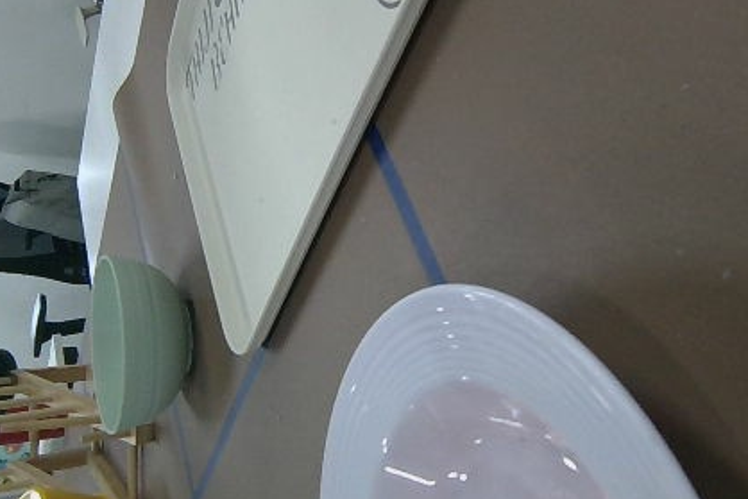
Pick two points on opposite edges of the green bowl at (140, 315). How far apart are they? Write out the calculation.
Actual size ≈ 11.8 cm
Edge pixels: (140, 262), (140, 422)
Size in the image = 422 - 262 = 160 px
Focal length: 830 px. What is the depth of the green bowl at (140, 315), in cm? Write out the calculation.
Distance = focal length * actual size / size in the image = 830 * 11.8 / 160 = 61.2 cm
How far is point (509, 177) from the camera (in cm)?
28.3
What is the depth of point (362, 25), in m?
0.370
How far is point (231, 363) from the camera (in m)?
0.552
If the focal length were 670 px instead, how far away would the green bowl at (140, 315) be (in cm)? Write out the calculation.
Distance = focal length * actual size / size in the image = 670 * 11.8 / 160 = 49.4 cm
